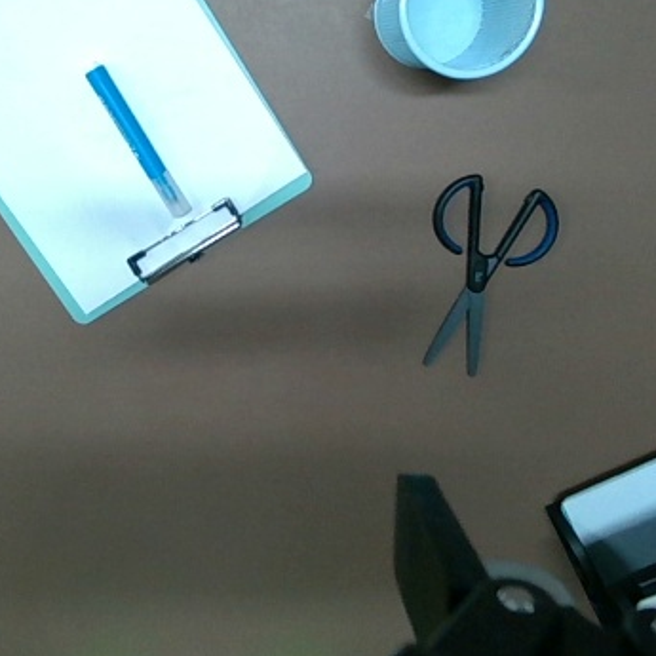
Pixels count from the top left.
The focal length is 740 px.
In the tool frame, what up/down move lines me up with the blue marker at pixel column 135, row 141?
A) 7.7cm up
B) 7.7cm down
A
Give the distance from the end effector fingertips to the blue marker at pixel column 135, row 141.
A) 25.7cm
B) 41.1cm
B
